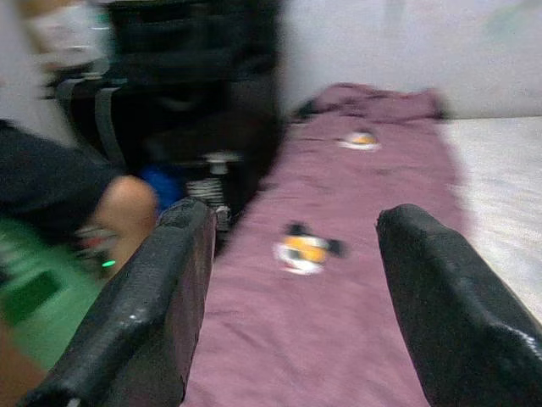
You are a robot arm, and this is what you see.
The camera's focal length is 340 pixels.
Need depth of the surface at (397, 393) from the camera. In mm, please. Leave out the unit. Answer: 357
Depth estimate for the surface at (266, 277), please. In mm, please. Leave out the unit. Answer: 566
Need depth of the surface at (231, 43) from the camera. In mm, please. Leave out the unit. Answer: 863
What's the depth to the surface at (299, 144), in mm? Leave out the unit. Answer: 991
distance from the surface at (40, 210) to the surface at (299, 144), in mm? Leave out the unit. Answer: 650
